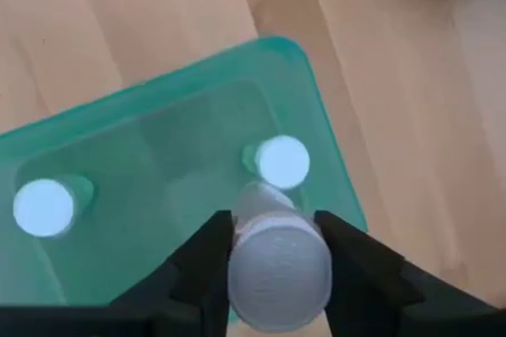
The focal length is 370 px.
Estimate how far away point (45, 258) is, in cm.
23.1
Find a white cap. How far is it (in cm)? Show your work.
Location: (44, 208)
Edge pixels: (14, 208), (74, 208)
Size in pixels = 74 − 14 = 60 px
Physical size ≈ 2.7 cm
Depth = focal length × physical size / size in pixels = 370 × 2.7 / 60 = 16.7 cm
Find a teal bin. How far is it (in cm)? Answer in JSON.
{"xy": [153, 140], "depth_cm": 23.9}
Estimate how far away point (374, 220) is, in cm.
26.9
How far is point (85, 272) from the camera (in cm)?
23.6
